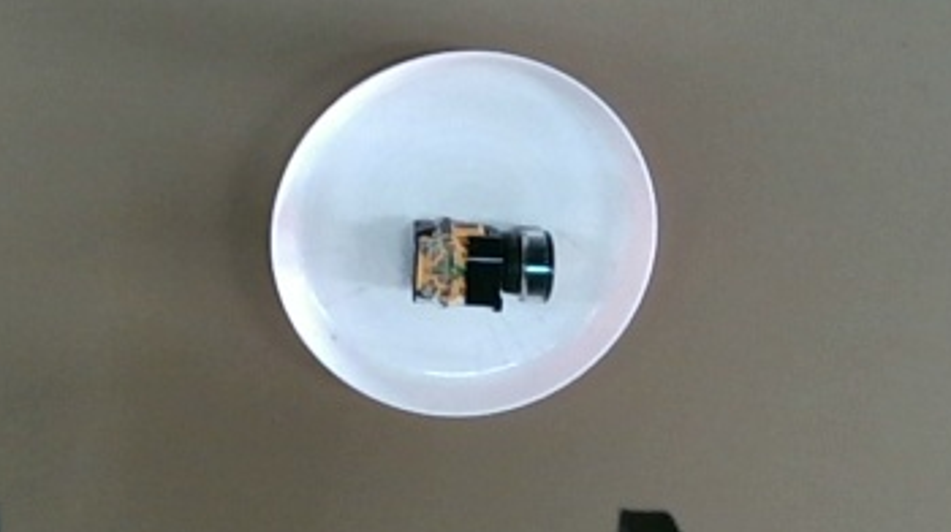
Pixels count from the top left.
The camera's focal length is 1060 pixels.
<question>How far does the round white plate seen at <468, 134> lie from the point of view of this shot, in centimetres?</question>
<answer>50.0 centimetres</answer>
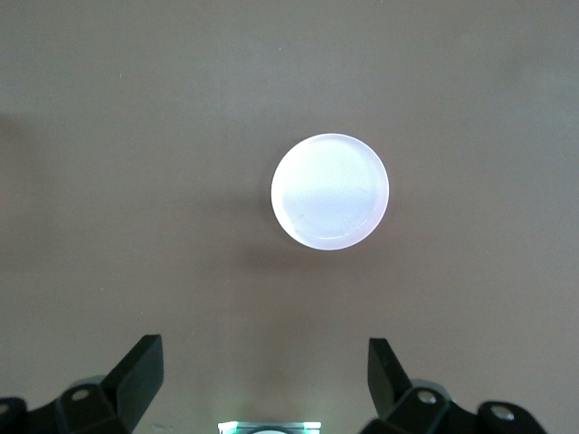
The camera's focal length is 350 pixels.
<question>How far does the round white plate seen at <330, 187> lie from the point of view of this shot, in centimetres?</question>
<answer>55.9 centimetres</answer>
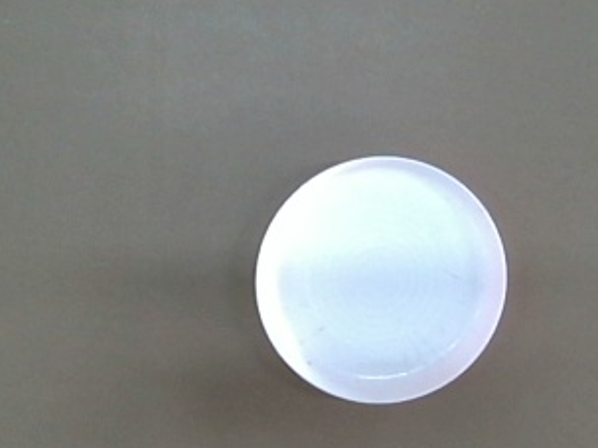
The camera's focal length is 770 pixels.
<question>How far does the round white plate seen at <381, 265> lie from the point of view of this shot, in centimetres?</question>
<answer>57.3 centimetres</answer>
